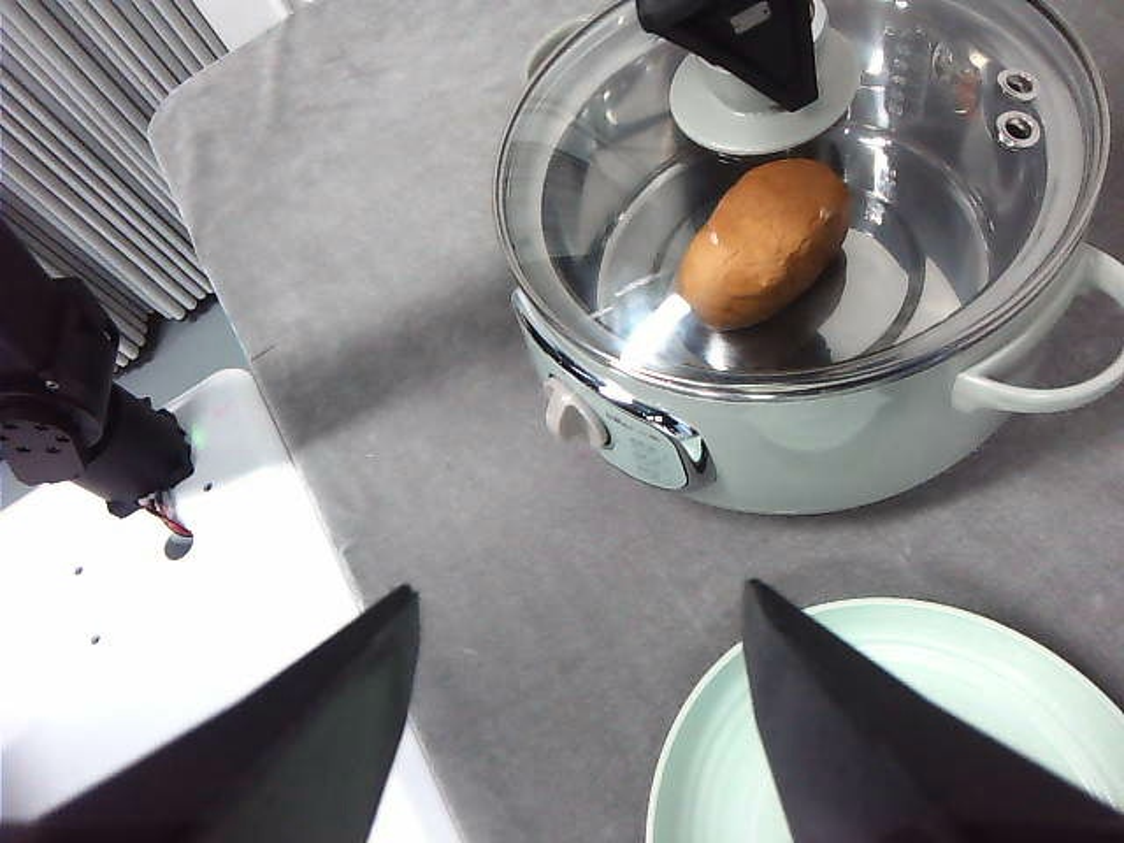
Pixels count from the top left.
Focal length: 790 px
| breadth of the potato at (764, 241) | 5.9 cm |
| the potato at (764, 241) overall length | 8.8 cm |
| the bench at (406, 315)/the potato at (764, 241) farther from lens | the bench |
